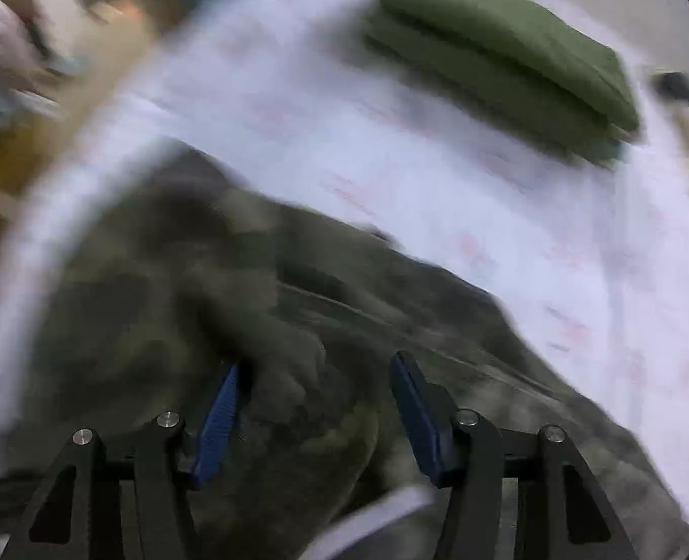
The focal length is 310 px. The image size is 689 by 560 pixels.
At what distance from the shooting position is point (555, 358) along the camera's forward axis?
0.541 ft

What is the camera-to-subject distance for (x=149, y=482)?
0.046 m

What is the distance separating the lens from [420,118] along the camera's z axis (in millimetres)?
216

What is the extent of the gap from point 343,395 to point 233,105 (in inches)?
8.79

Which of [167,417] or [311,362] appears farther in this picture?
[311,362]

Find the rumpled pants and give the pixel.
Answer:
[211,327]

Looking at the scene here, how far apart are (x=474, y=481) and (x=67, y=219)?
278mm

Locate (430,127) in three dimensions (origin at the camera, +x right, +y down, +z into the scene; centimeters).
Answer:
(6.8, -11.7, 21.4)

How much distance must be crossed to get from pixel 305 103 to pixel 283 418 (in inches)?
8.47

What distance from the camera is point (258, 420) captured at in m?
0.120

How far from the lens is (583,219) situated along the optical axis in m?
0.200

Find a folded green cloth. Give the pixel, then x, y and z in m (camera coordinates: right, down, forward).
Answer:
(499, 60), at (0.121, -0.164, 0.171)

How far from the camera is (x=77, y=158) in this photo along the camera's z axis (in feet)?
0.602

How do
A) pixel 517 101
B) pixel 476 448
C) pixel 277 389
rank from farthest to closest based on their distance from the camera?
1. pixel 517 101
2. pixel 277 389
3. pixel 476 448

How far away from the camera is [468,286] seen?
170 millimetres

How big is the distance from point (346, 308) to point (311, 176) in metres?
0.094

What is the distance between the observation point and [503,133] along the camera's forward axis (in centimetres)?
22.1

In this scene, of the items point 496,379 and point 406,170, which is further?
point 406,170

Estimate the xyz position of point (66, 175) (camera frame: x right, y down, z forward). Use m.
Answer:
(-0.237, -0.092, 0.177)
